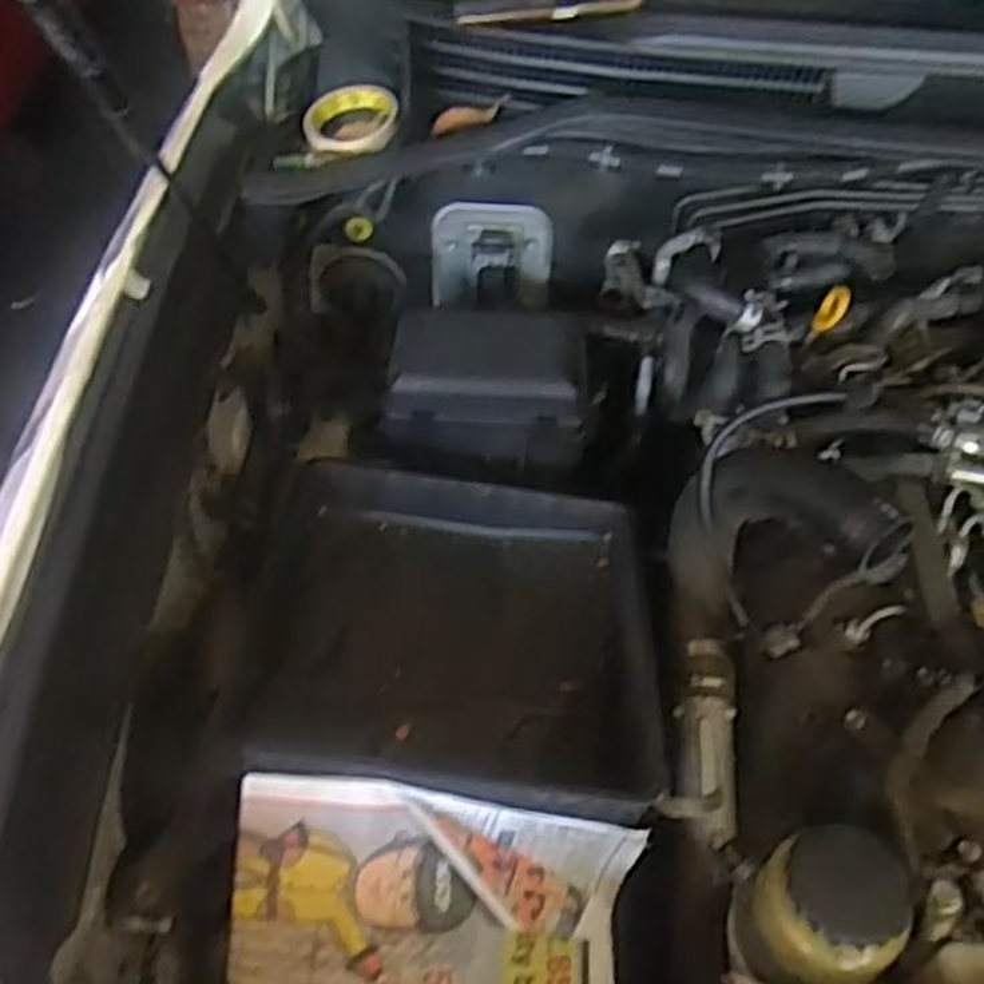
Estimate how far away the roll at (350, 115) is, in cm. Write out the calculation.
Opposite edges: (303, 119), (396, 119)
True size ≈ 8.9 cm
Apparent size = 396 − 303 = 93 px
Focal length ≈ 960 px
Distance = focal length × true size / apparent size = 960 × 8.9 / 93 = 91.9 cm
